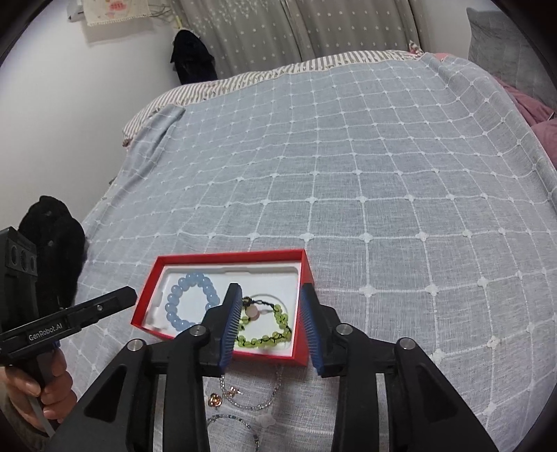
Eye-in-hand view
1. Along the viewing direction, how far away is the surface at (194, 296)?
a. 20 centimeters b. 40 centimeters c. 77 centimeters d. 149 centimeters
a.
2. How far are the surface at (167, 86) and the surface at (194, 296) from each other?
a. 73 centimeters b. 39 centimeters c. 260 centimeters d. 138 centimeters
c.
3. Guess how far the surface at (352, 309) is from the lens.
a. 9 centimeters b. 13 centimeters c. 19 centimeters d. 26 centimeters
c.
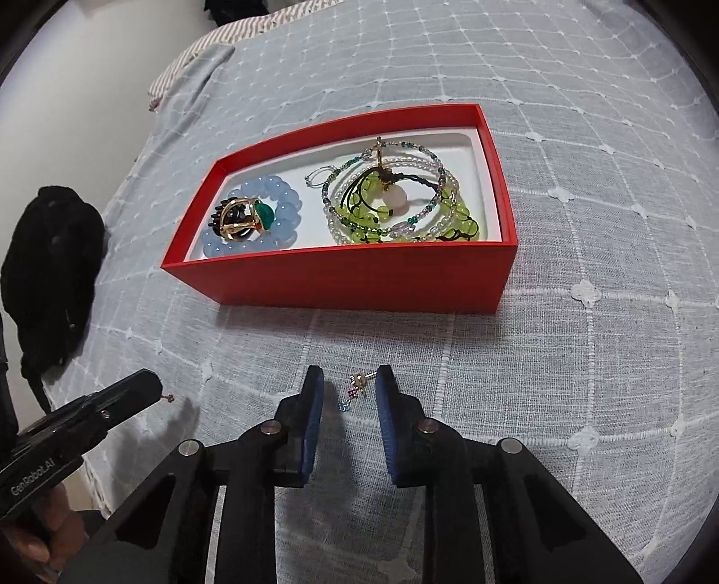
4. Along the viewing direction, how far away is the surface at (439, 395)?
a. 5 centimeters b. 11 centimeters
b.
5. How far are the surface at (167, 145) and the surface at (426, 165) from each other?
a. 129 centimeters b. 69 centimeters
b.
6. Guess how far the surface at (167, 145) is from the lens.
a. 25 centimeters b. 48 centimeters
b.
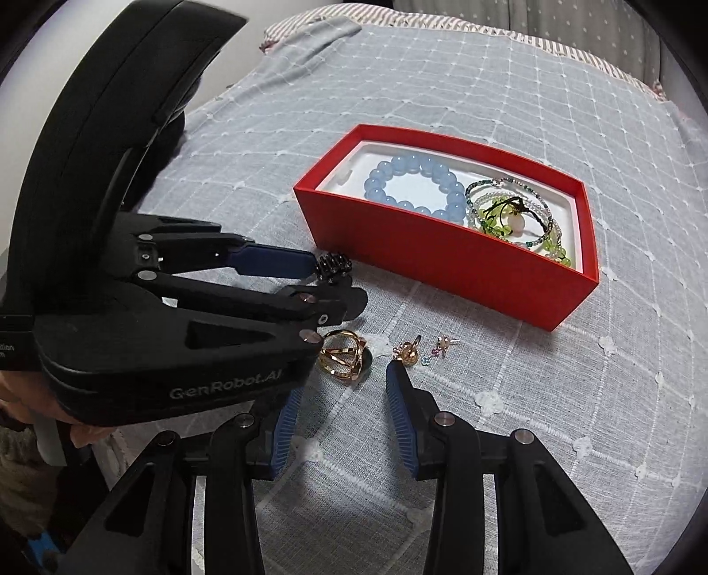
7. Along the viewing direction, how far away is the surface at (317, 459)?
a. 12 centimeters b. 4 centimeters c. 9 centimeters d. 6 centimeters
a.
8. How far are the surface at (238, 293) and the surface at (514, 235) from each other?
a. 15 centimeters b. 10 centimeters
a.
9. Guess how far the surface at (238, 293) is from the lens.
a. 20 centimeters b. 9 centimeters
b.
